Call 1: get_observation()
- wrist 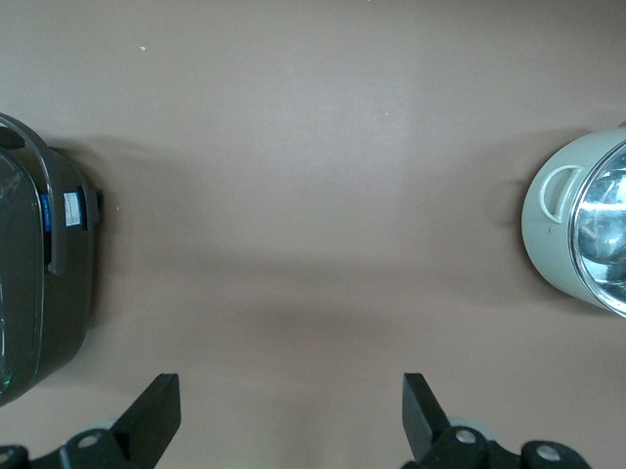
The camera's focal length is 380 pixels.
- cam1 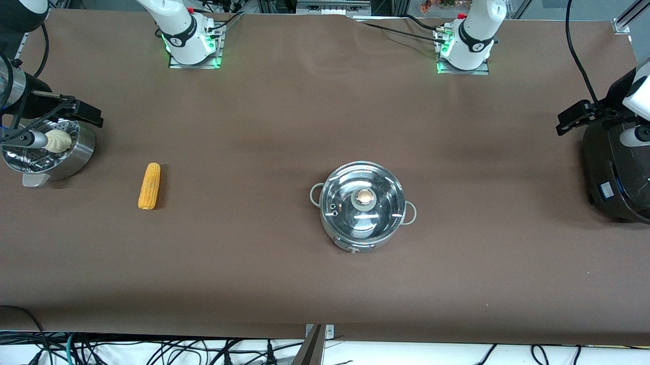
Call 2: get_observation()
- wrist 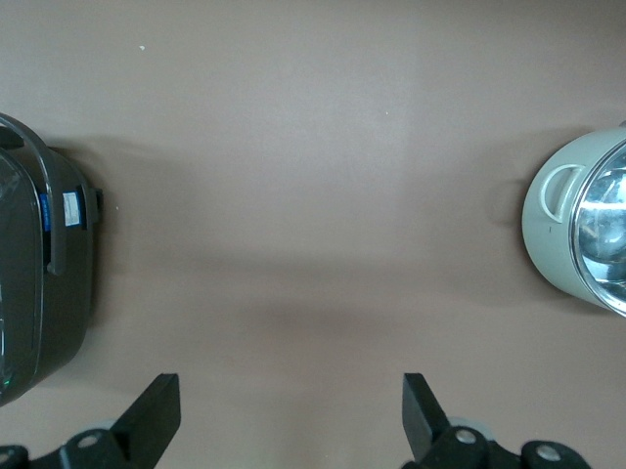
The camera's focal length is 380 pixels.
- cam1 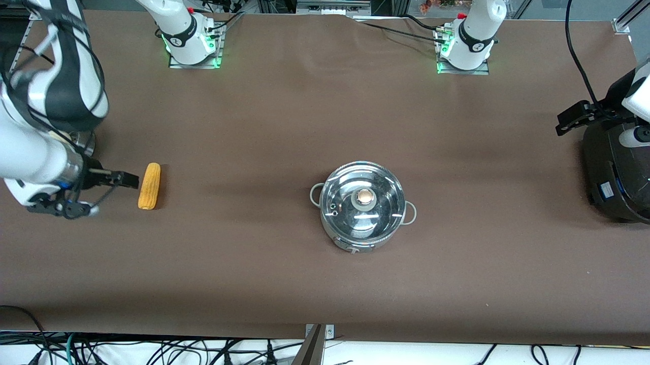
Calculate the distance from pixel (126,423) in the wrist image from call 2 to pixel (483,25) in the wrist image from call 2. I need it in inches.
Approx. 24.7 inches.
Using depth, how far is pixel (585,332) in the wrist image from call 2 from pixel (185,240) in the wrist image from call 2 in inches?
Approx. 25.5 inches.
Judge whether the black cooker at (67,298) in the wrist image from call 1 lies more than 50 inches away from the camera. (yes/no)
No.
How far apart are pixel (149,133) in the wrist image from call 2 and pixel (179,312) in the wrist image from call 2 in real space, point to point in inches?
Approx. 11.2 inches.
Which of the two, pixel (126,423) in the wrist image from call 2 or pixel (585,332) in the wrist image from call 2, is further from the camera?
Pixel (585,332) in the wrist image from call 2.
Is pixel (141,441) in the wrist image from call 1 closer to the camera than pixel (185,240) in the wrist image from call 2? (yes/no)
Yes.
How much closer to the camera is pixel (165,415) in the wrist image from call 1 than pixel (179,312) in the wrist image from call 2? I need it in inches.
18.7 inches.
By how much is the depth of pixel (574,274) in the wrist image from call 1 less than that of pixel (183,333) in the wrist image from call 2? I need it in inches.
6.2 inches.
